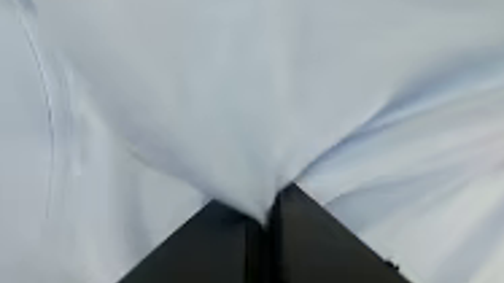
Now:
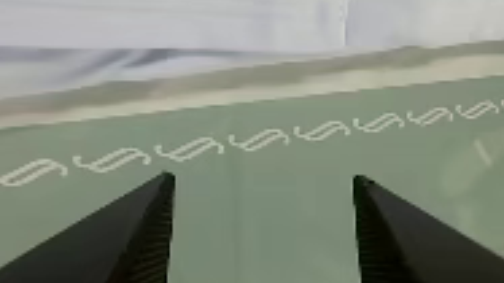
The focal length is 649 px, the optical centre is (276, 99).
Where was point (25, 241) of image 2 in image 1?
out of view
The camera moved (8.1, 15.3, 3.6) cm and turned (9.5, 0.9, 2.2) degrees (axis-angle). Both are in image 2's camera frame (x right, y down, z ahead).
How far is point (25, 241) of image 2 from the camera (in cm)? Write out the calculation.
In image 1: out of view, so can't triangulate
Depth ≈ 26.1 cm
